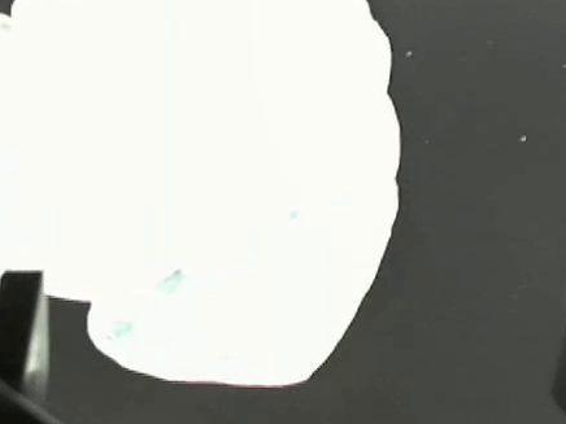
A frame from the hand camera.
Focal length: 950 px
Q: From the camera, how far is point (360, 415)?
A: It's about 422 millimeters away.
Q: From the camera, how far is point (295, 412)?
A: It's about 419 millimeters away.
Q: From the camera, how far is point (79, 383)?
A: It's about 407 millimeters away.
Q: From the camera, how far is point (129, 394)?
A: It's about 411 millimeters away.
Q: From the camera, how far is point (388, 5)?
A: It's about 368 millimeters away.
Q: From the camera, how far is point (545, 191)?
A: It's about 396 millimeters away.
